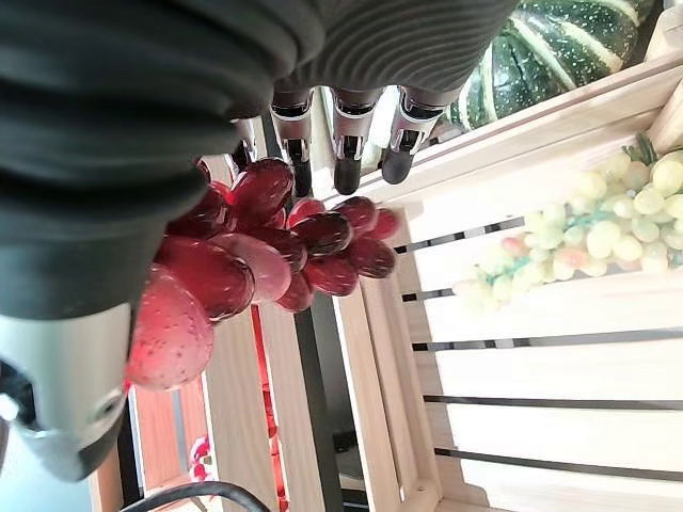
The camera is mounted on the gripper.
From the viewpoint of this photo, the spot at pixel (359,405) is 399 mm away.
From where the picture was taken, the spot at pixel (526,232) is about 394 mm away.
The vector from the spot at pixel (594,145) to the spot at pixel (304,241) has a length of 386 mm.
The spot at pixel (22,29) has a depth from the camera of 37 mm.
Measured point to point, the spot at pixel (416,262) and the spot at pixel (526,232) are 145 mm apart.
